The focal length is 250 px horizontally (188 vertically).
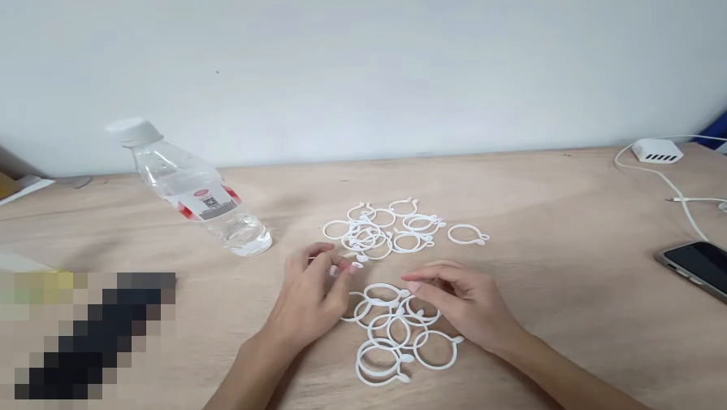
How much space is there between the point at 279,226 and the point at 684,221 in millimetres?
601

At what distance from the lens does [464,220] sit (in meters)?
0.37

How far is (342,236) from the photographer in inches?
14.49

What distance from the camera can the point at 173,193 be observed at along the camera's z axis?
25.9cm

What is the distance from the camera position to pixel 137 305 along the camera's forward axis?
1.012 feet

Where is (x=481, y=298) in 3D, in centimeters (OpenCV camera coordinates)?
(10.5, 10.9, 20.4)

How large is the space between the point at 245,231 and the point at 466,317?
0.31m

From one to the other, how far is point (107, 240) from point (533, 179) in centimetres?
74.1

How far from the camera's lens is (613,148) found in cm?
53.3

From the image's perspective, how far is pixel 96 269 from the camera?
385 mm

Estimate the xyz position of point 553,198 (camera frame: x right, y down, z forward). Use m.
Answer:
(0.308, -0.014, 0.400)

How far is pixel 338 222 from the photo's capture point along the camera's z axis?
39.9 cm

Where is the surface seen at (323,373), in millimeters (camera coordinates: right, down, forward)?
(-40, 218, 220)

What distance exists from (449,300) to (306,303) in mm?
130

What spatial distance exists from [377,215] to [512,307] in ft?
0.80

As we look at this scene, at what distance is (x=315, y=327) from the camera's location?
21.2cm

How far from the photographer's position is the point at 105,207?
1.663ft
